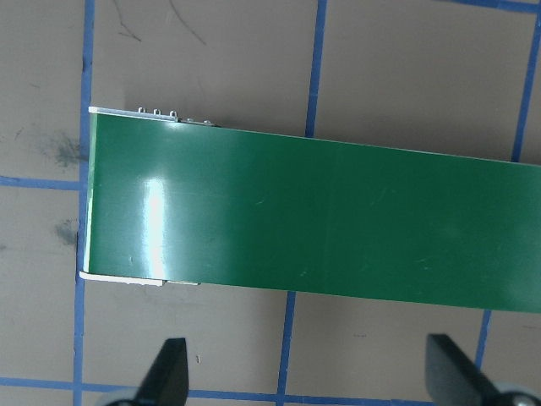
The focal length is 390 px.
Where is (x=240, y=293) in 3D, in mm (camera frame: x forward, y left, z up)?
(455, 41, -109)

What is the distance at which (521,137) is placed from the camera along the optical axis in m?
0.448

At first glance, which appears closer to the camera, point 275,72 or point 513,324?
point 275,72

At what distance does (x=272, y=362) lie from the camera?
0.468m

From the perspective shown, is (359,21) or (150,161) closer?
(150,161)

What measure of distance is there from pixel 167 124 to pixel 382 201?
215mm

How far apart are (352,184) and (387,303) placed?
17.6 centimetres

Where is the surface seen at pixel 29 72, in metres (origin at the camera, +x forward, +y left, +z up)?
(0.412, 0.261, 0.136)

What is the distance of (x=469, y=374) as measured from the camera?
116mm

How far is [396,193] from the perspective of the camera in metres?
0.379

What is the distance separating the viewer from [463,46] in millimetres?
432

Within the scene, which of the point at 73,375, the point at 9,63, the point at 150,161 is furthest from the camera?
the point at 73,375

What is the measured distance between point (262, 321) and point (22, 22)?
0.416 m

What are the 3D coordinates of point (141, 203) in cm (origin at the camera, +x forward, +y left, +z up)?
(36.6, 12.5, -0.3)

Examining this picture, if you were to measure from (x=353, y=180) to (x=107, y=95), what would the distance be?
0.903 ft

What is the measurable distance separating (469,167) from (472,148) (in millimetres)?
82

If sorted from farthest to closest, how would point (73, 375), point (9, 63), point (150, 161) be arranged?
point (73, 375), point (9, 63), point (150, 161)

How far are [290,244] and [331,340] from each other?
0.533ft

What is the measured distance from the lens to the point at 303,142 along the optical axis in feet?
1.204

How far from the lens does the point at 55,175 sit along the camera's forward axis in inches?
16.80

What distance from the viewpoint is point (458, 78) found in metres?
0.436

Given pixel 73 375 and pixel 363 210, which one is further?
pixel 73 375

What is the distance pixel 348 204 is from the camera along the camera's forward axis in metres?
0.377
